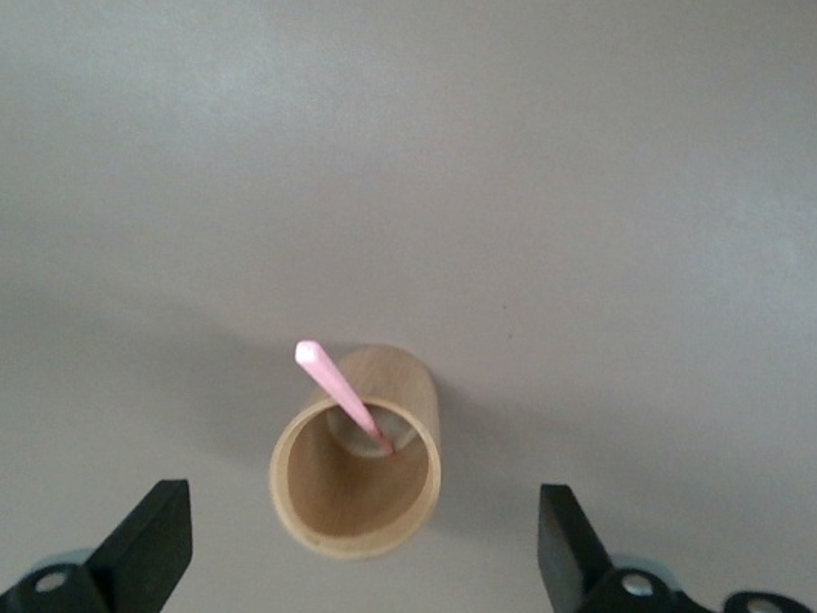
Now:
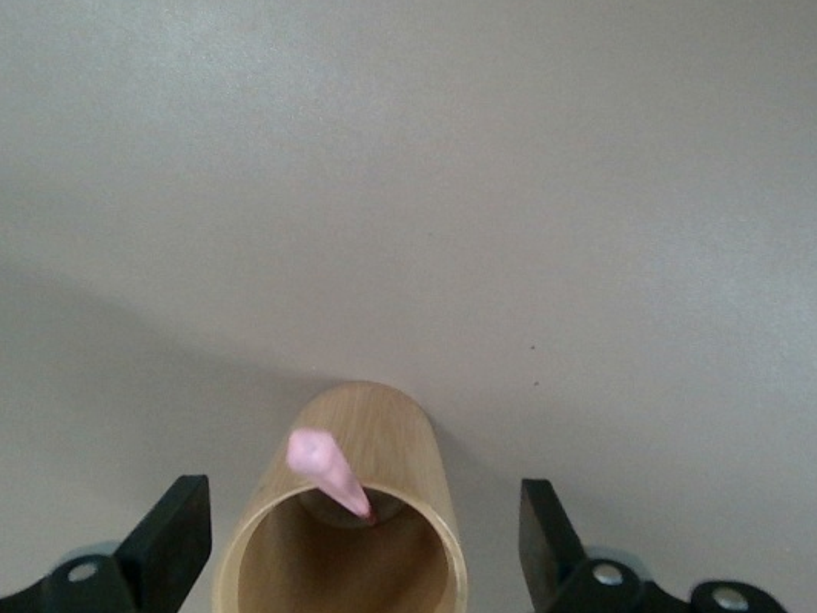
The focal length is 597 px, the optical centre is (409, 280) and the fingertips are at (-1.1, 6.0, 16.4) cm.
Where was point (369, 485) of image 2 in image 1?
[368, 401]
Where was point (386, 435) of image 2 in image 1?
[383, 373]
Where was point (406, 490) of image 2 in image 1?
[392, 403]
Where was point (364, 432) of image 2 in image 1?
[369, 372]
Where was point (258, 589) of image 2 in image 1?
[302, 480]
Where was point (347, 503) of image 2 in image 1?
[351, 410]
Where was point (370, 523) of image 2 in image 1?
[387, 451]
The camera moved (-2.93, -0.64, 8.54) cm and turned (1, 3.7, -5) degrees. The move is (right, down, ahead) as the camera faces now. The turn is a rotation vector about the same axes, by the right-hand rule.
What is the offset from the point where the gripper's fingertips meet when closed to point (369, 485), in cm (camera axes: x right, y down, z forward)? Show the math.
Match in image 1: (368, 401)
Lens distortion: small
Corrected for the turn = (368, 401) rotated by (-1, -3.7, 5) degrees = (318, 407)
Disparity in y = 407 - 485 = -78 px
Pixels from centre = 407 - 280 = 127 px
Depth = (focal length * move down - pixels from centre * move ahead) / disparity = (597 * (-0.64) - 127 * 8.54) / (-78) = (-382.08 - 1084.58) / (-78) = -1466.66 / (-78) = 18.8 cm
Right of the camera = (x - centre x) * depth / focal length = (369 - 409) * 18.8 / 597 = -1.3 cm
Down from the camera = (y - centre y) * depth / focal length = (485 - 280) * 18.8 / 597 = 6.5 cm
Offset = (right, down, depth) - fingertips = (-1.3, 6.5, 18.8) - (-1.1, 6.0, 16.4) = (-0.2, 0.5, 2.4) cm
Between the fingers? no
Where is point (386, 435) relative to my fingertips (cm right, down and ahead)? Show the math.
Match in image 1: (383, 373)
Lens distortion: small
Corrected for the turn = (383, 373) rotated by (-1, -3.7, 5) degrees = (336, 380)
Disparity in y = 380 - 435 = -55 px
Pixels from centre = 380 - 280 = 100 px
Depth = (focal length * move down - pixels from centre * move ahead) / disparity = (597 * (-0.64) - 100 * 8.54) / (-55) = (-382.08 - 854) / (-55) = -1236.08 / (-55) = 22.5 cm
Right of the camera = (x - centre x) * depth / focal length = (386 - 409) * 22.5 / 597 = -0.9 cm
Down from the camera = (y - centre y) * depth / focal length = (435 - 280) * 22.5 / 597 = 5.8 cm
Offset = (right, down, depth) - fingertips = (-0.9, 5.8, 22.5) - (-1.1, 6.0, 16.4) = (0.2, -0.2, 6.1) cm
Between the fingers? no
